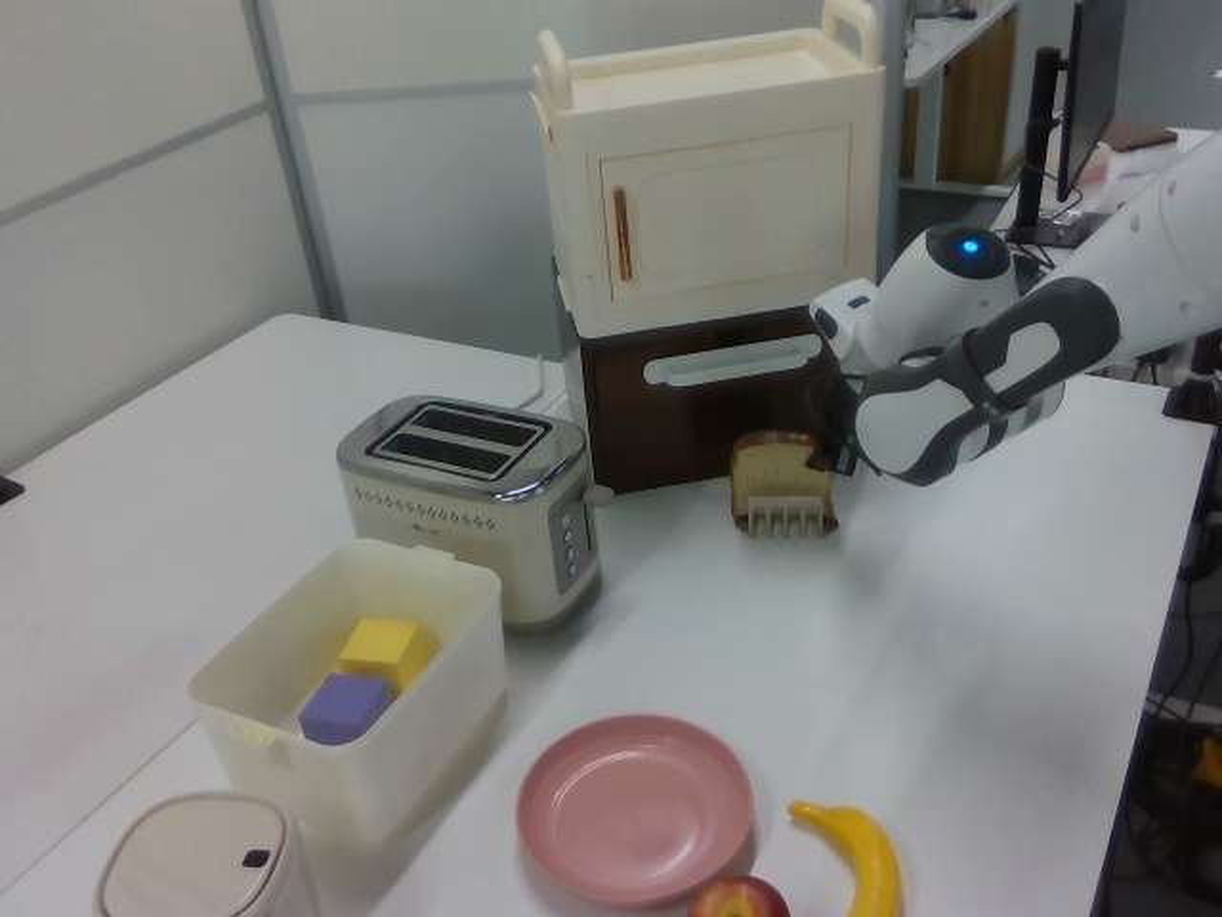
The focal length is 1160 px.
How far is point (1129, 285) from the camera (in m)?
0.743
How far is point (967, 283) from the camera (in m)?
0.918
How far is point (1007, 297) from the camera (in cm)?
92.9
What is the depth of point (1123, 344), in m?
0.761
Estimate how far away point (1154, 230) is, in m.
0.724
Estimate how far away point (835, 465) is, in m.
1.133
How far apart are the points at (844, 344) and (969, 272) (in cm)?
16.2
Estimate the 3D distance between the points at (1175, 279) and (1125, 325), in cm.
4.2
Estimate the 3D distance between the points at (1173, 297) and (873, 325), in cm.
31.1
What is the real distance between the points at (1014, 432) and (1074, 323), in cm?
19.1
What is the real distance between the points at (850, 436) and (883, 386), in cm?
21.6
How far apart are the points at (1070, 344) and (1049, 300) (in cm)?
3.2
